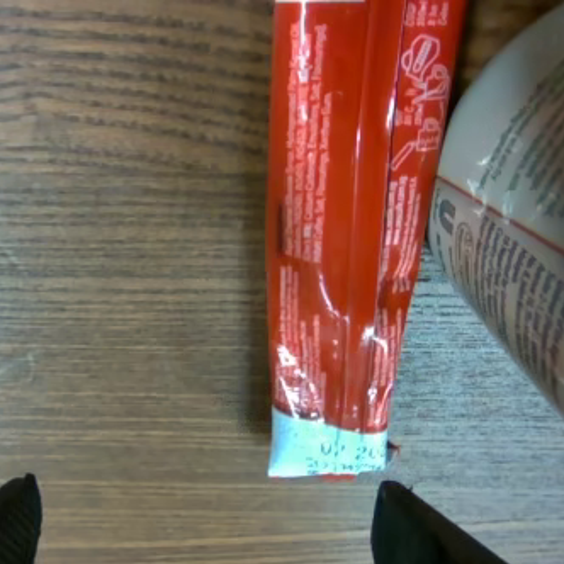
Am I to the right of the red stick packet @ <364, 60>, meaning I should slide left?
no
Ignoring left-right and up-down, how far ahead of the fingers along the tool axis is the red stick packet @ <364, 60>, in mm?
26
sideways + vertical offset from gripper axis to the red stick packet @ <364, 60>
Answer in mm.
26 to the right, 70 up
